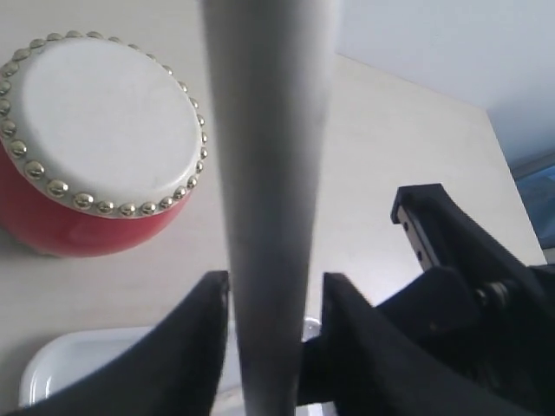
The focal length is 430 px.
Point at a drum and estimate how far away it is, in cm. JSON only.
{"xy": [102, 151], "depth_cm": 24.1}
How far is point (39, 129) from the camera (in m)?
0.225
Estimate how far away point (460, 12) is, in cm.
62.9
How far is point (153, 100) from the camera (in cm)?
27.6
